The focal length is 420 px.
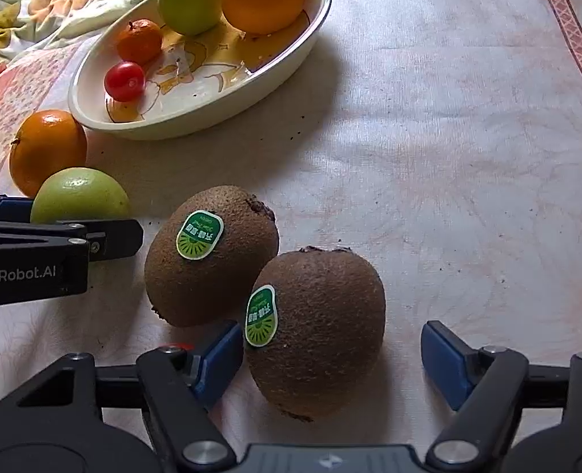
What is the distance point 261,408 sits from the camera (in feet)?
0.53

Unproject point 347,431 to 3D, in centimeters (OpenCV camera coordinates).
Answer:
(2.0, 7.4, 14.9)

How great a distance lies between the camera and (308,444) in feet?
0.49

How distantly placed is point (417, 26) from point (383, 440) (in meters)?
0.25

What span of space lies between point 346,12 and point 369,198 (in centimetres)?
17.2

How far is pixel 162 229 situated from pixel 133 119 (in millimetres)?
130

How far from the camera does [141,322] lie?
0.643ft

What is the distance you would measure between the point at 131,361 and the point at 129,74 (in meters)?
0.19

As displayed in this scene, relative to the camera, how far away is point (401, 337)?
0.530 feet

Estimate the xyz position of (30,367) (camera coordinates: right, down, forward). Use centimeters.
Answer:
(-14.9, 7.4, 20.0)

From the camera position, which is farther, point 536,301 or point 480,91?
point 480,91

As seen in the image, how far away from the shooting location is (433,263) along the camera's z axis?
6.81 inches

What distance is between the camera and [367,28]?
266mm

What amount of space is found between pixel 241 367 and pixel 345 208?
3.40 inches

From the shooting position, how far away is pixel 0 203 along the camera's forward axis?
189 mm

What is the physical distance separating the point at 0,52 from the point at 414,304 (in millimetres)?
1237

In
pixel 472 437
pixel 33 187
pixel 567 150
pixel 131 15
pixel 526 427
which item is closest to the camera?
pixel 472 437

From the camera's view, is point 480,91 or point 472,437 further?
point 480,91

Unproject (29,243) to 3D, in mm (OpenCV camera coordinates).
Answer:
(-92, 3, 129)

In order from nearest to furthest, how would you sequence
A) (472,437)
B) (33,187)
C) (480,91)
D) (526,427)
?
(472,437), (526,427), (480,91), (33,187)

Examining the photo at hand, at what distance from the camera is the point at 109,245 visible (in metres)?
0.18

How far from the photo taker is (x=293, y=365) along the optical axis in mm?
117
